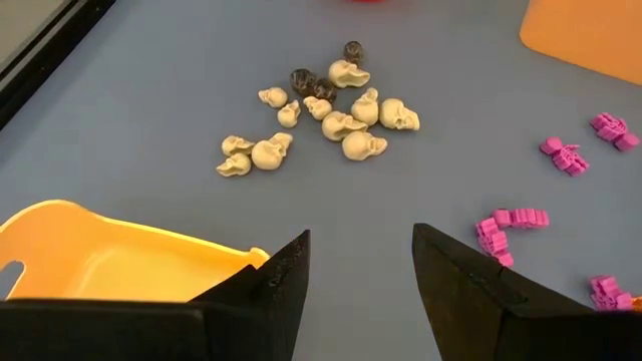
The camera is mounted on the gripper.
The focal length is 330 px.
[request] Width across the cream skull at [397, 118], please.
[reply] 1.1 inches or so.
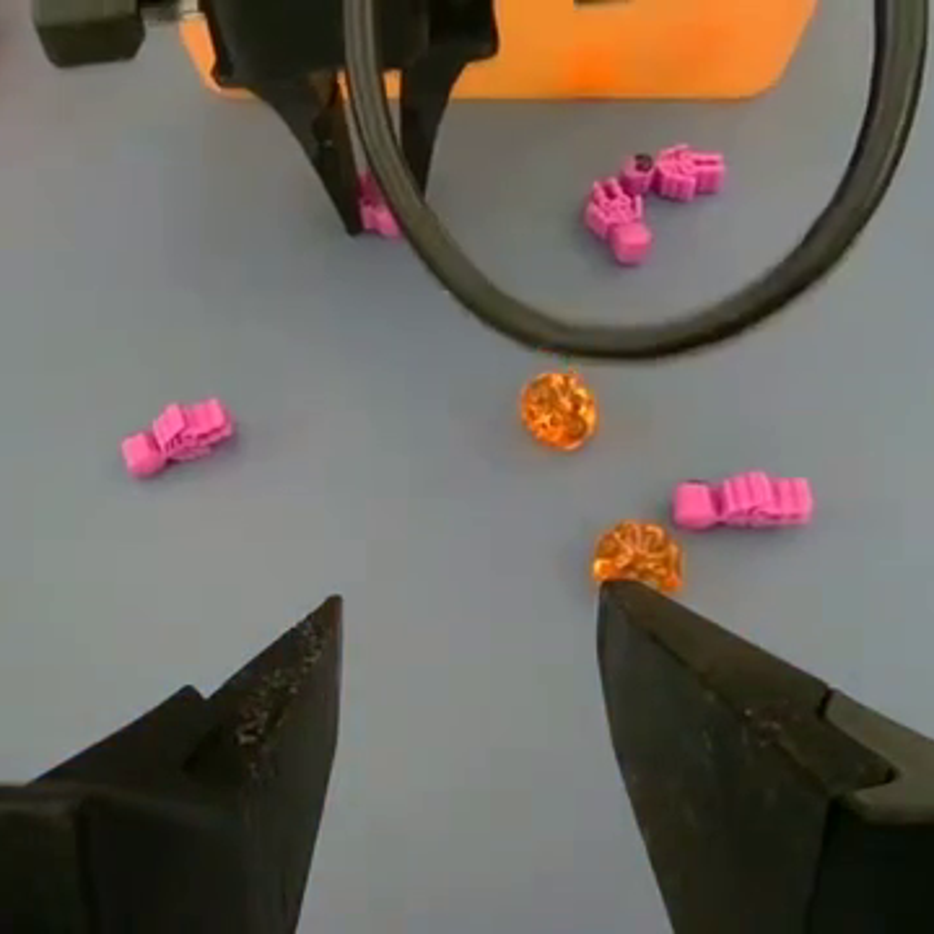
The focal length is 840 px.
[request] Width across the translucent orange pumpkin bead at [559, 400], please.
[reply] 0.9 inches or so.
